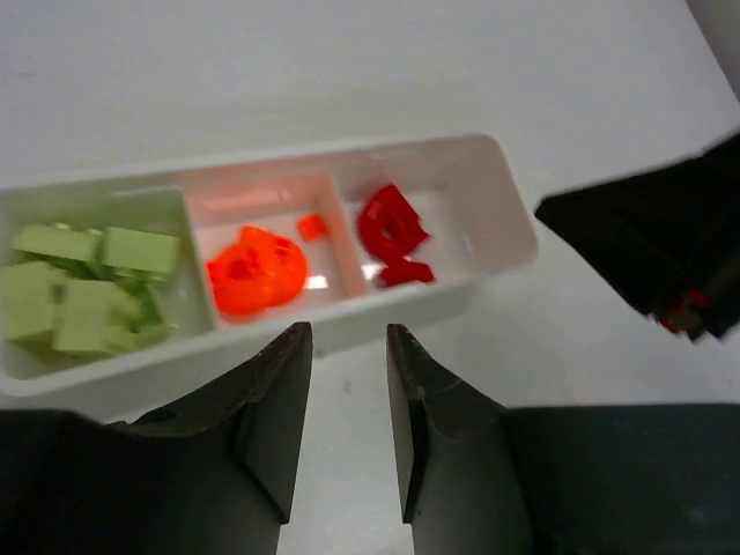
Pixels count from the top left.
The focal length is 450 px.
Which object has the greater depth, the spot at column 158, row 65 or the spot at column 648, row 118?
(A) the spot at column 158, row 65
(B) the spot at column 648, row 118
B
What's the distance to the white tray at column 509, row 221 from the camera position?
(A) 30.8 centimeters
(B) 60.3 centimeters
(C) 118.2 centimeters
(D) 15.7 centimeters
A
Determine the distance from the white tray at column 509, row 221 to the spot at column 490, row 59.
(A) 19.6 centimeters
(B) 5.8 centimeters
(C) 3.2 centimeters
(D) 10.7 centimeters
A
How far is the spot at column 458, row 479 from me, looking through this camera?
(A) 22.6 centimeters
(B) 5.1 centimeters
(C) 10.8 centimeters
B
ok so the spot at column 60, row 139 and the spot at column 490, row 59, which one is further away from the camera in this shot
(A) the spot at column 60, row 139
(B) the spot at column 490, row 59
B
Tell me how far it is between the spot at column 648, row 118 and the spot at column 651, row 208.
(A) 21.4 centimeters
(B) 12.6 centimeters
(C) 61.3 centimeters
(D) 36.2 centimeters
D
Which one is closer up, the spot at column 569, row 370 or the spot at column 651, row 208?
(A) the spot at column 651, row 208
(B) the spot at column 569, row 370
A
